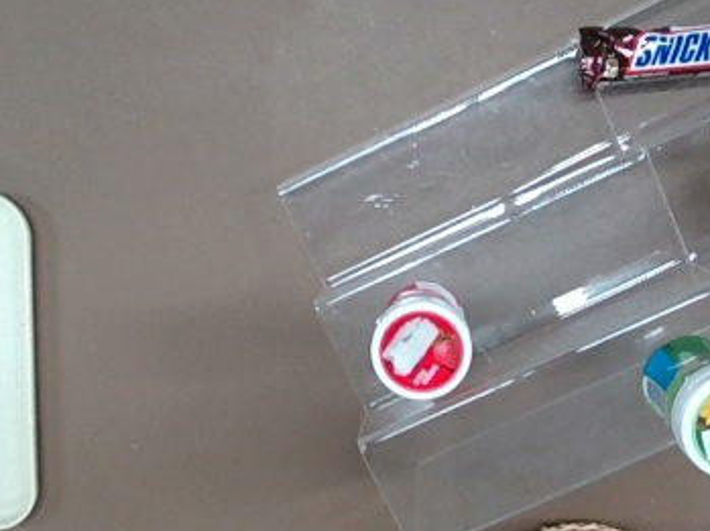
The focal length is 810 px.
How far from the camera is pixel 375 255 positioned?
57.6 centimetres

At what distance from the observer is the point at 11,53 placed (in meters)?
0.592

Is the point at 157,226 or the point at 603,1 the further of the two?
the point at 157,226

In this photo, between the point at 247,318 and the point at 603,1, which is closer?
the point at 603,1

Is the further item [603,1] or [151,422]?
[151,422]

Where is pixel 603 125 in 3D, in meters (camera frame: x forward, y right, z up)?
(0.544, 0.170, 0.097)

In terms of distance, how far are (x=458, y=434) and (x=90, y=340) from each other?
0.279 m

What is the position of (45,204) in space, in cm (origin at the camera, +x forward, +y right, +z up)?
(60.5, -21.8, 4.3)

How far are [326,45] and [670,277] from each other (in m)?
0.289

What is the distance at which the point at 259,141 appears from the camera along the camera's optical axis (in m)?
0.577

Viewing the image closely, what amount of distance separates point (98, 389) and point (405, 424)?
10.20 inches

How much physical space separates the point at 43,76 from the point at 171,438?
272 millimetres

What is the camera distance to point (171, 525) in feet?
2.060

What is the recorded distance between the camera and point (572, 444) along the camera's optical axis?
53.6 cm

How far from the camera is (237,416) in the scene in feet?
2.002

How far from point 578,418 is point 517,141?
0.647 ft

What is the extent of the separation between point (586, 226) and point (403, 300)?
202 millimetres

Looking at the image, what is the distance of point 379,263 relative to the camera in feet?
1.885

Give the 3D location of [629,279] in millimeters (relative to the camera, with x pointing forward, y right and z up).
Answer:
(562, 196, -10)

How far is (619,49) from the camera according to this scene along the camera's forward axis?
1.653 feet

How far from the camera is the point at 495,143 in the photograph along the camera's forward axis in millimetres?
554
